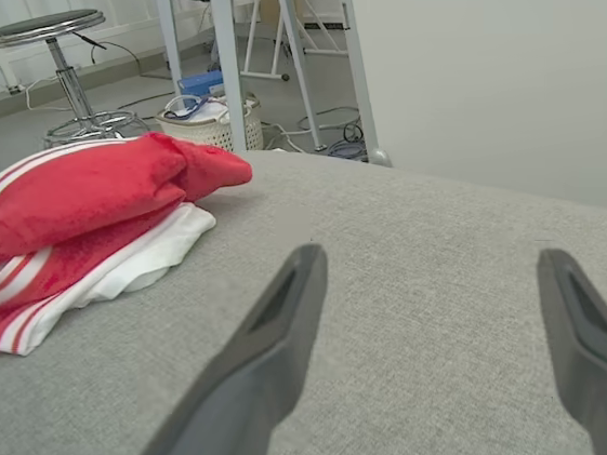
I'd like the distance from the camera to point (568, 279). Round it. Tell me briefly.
Point (568, 279) is at a depth of 9 centimeters.
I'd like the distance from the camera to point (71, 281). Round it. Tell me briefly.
Point (71, 281) is at a depth of 35 centimeters.
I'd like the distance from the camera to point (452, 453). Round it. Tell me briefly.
Point (452, 453) is at a depth of 19 centimeters.
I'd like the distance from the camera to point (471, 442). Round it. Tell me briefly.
Point (471, 442) is at a depth of 19 centimeters.
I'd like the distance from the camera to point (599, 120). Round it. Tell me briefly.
Point (599, 120) is at a depth of 50 centimeters.
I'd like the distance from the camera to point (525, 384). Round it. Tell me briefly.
Point (525, 384) is at a depth of 20 centimeters.
